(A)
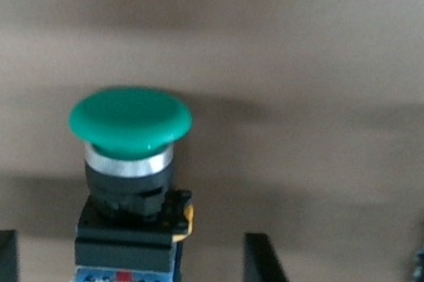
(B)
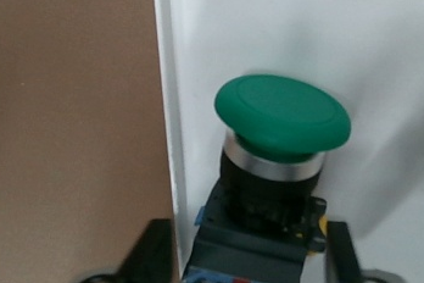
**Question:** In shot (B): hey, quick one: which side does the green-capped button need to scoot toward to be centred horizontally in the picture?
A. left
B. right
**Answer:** A. left

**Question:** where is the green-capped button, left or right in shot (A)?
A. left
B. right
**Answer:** A. left

